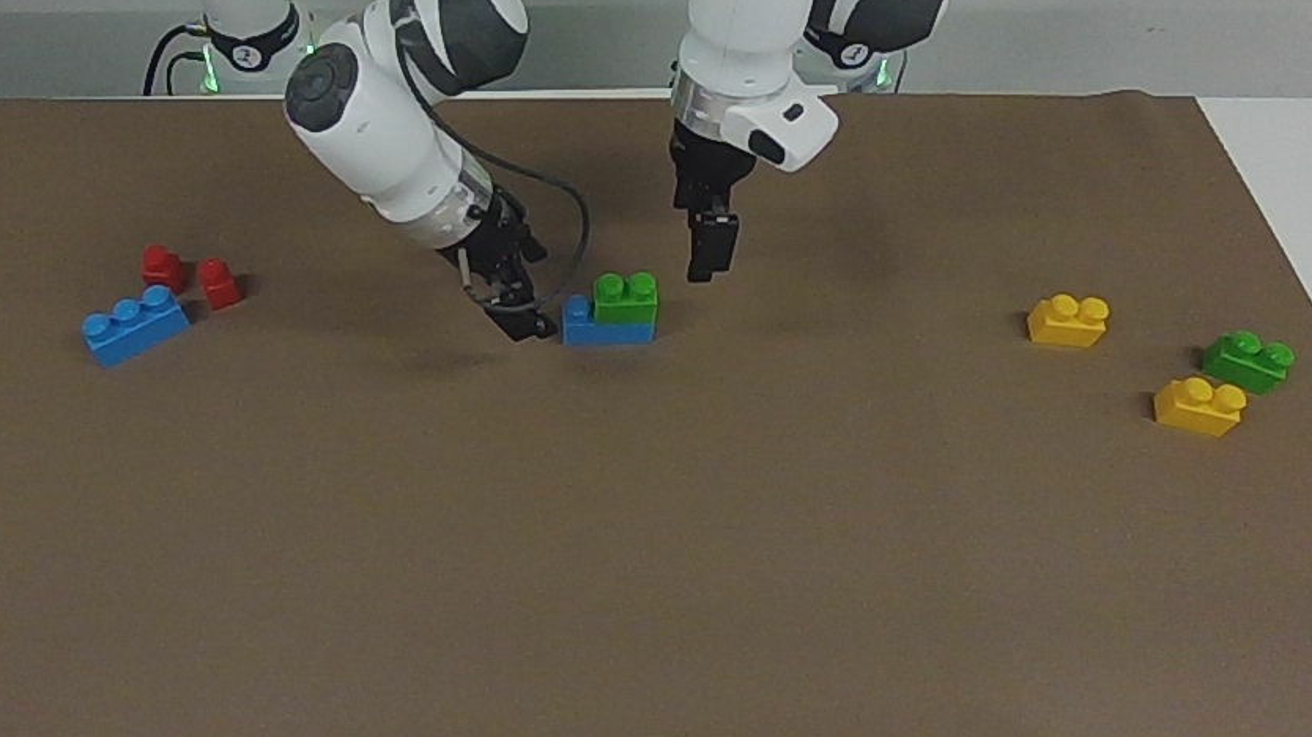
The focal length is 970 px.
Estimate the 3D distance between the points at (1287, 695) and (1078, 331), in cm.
36.7
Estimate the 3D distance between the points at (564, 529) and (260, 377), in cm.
35.4
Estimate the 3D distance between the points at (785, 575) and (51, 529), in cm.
68.2
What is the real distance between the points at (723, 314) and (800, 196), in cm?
20.2
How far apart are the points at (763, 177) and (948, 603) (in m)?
0.523
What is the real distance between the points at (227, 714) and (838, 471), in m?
0.597
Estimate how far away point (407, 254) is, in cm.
109.6
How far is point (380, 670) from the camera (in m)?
0.837
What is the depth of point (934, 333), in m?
1.041
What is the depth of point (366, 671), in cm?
83.6
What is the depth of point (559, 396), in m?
0.994
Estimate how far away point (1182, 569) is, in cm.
90.1
